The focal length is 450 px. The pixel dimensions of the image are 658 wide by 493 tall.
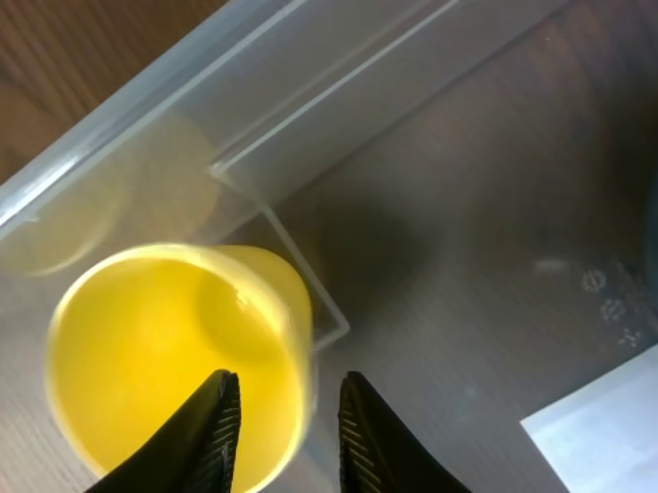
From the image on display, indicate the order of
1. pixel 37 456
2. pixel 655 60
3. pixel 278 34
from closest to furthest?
pixel 278 34, pixel 655 60, pixel 37 456

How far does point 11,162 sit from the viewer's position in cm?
21.1

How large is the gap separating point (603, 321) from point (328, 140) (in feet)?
0.47

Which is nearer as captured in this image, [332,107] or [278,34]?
[278,34]

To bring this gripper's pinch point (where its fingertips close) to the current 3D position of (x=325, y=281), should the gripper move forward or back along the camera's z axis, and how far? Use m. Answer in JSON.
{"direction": "forward", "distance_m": 0.114}

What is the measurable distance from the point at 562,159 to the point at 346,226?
0.317ft

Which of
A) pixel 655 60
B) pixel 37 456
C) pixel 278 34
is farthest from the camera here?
pixel 37 456

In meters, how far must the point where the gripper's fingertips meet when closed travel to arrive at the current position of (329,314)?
0.12

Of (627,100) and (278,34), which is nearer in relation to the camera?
(278,34)

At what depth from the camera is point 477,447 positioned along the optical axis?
0.699 feet

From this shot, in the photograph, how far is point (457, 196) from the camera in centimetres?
20.4

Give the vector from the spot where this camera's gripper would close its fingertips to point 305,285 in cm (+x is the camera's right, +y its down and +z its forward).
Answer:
(-0.2, -1.6, 11.4)

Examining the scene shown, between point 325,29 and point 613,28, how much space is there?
0.12 metres

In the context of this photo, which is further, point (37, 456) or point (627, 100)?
point (37, 456)

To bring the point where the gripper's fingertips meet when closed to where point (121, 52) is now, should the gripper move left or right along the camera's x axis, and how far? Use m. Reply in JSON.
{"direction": "left", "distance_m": 0.090}

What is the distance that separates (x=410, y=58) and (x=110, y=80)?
0.14 m

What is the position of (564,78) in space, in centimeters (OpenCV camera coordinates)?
(9.9, -7.1, 19.8)

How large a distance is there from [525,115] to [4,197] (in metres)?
0.20

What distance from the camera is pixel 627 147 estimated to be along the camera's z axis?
0.20 meters

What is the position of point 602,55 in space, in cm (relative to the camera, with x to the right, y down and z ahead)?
(11.3, -8.0, 19.6)

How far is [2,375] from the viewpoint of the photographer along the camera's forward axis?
22.2 centimetres

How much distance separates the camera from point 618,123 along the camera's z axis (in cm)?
19.9

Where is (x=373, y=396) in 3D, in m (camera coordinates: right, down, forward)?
(0.008, 0.027, 0.081)

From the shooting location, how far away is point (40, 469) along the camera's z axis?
225 millimetres

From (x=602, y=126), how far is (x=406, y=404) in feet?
0.49

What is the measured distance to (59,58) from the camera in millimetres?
205

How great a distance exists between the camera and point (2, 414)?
22.3cm
